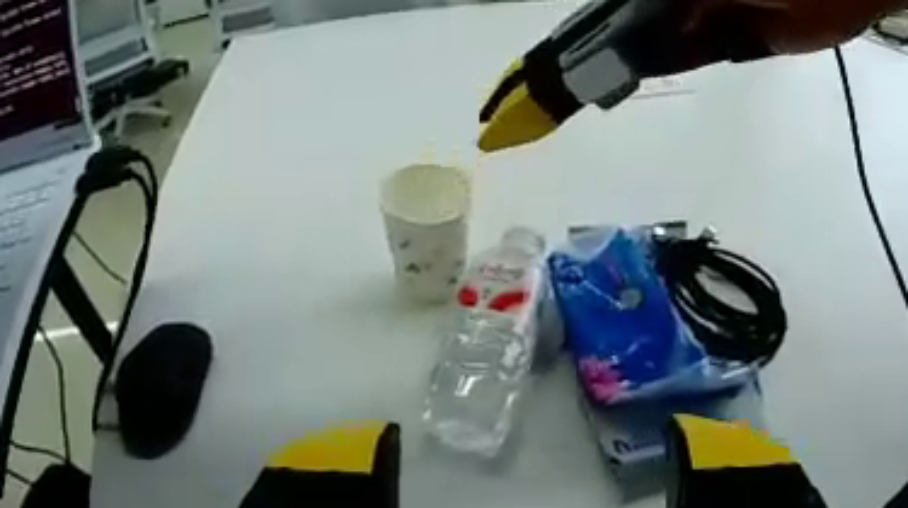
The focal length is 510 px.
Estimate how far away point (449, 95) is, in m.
0.671
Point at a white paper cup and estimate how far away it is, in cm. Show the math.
Position in the image: (424, 199)
Endpoints: (424, 165), (424, 301)
Size in pixels = 301 - 165 = 136 px
Real size ≈ 9.7 cm
Depth = focal length · real size / size in pixels = 510 · 9.7 / 136 = 36.4 cm
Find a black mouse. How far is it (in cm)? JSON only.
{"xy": [161, 381], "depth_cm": 24.6}
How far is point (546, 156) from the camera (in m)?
0.542
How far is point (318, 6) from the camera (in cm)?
104.2
